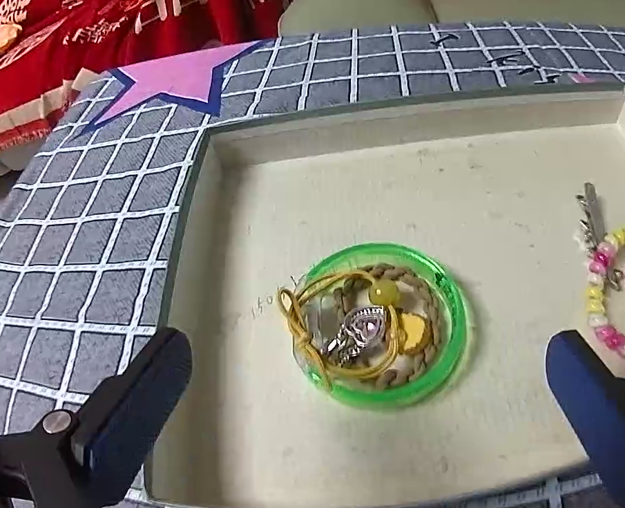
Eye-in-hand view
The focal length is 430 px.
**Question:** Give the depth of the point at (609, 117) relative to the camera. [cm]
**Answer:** 23.7 cm

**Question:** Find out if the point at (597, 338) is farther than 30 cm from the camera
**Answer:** no

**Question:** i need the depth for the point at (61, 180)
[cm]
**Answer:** 31.6 cm

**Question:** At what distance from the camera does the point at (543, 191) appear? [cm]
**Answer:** 21.8 cm

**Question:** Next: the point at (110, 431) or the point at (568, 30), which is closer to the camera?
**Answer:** the point at (110, 431)

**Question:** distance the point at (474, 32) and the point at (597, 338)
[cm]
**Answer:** 31.9 cm

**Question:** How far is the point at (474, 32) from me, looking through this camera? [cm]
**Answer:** 35.0 cm

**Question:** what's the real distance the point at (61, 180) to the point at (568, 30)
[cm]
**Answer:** 50.6 cm

